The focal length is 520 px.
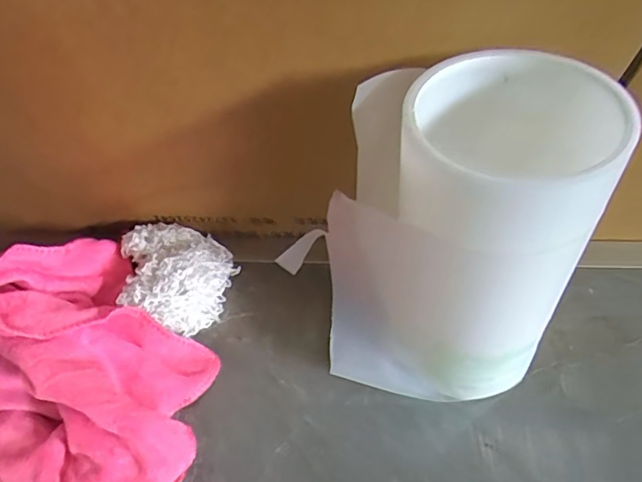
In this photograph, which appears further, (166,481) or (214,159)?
(214,159)

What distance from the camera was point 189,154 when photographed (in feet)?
1.030

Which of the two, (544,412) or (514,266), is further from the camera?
(544,412)

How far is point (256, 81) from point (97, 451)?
0.204 metres

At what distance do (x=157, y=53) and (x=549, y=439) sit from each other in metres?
0.304

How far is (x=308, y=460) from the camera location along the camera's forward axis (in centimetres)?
30.4

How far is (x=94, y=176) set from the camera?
1.101 feet

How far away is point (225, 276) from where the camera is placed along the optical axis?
362 millimetres

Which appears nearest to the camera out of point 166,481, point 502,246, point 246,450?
point 502,246

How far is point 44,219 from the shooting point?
389mm

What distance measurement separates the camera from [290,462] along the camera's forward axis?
0.304 m

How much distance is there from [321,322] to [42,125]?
0.206 meters

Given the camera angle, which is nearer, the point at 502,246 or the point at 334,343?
the point at 502,246

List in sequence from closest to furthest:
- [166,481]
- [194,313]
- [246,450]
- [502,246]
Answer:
[502,246], [166,481], [246,450], [194,313]

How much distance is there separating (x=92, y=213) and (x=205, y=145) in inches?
5.02

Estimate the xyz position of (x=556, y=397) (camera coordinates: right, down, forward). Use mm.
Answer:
(148, 98, 328)

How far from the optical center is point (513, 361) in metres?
0.288

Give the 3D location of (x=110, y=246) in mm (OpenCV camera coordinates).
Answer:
(-150, 4, 370)

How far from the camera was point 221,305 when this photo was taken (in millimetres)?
357

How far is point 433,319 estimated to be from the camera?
0.258 meters

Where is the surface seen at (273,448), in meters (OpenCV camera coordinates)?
(-0.028, 0.124, 0.309)

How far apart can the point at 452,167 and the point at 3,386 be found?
0.928ft

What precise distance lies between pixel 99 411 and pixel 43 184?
16.6cm
